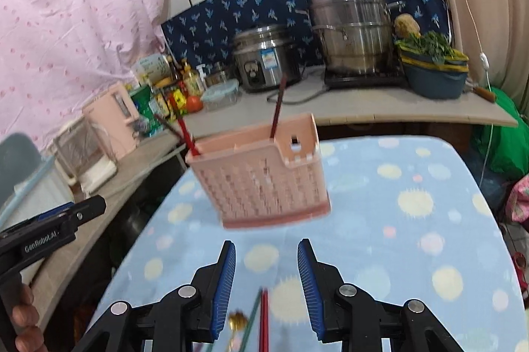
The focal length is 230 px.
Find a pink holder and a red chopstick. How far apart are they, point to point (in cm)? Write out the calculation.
Pink holder: at (257, 180), depth ≈ 32.5 cm
Red chopstick: at (278, 104), depth ≈ 31.0 cm
Difference across the image ≈ 11.1 cm
Depth difference = 32.5 − 31.0 = 1.5 cm
Straight-line distance = √(difference across the image² + depth difference²) = √(11.1² + 1.5²) = 11.2 cm
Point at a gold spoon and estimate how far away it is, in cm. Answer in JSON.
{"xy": [236, 319], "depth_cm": 25.4}
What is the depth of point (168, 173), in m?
0.784
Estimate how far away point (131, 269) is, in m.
0.378
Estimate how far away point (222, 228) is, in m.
0.403
